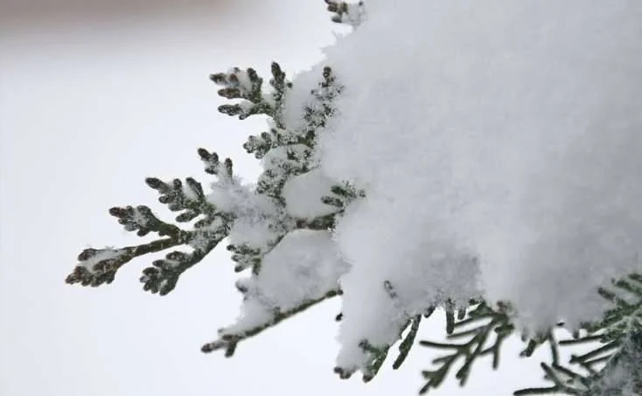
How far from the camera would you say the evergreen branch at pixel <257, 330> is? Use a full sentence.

The distance between the lens and the evergreen branch at pixel <257, 330> is 22.0 cm.

